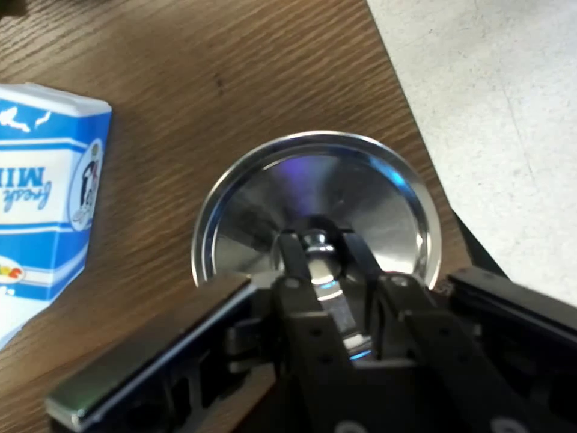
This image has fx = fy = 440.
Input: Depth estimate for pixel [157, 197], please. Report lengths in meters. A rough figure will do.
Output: 0.20 meters.
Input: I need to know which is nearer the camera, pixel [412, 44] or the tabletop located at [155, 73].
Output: The tabletop located at [155, 73].
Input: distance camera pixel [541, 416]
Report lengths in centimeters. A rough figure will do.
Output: 8 centimeters.
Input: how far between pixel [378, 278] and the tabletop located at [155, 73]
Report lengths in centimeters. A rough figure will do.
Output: 13 centimeters.
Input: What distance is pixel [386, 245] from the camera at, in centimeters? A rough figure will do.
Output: 19 centimeters.
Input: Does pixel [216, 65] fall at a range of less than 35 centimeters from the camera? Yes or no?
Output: Yes.
